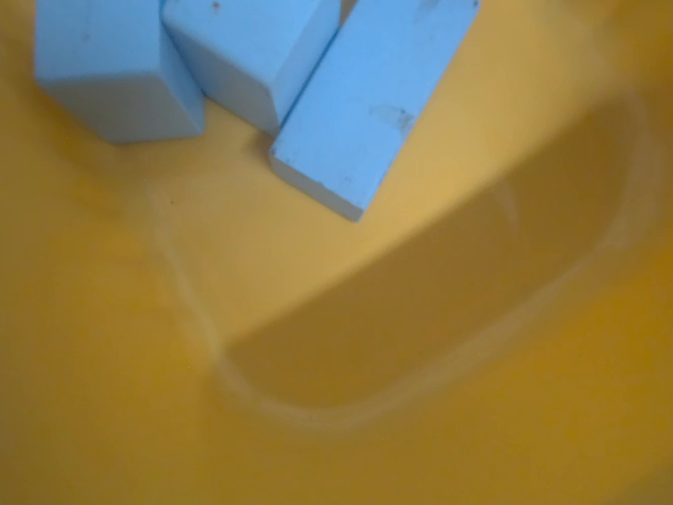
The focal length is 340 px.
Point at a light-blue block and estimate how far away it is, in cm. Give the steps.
Pixel: (360, 104)
Edges: (323, 57), (421, 112)
Apparent size = √((421 − 323)² + (112 − 57)²) = 112 px
Actual size ≈ 2.8 cm
Distance = focal length × actual size / apparent size = 340 × 2.8 / 112 = 8.5 cm
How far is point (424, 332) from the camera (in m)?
0.097
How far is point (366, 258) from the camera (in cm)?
10.0
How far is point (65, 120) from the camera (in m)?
0.092
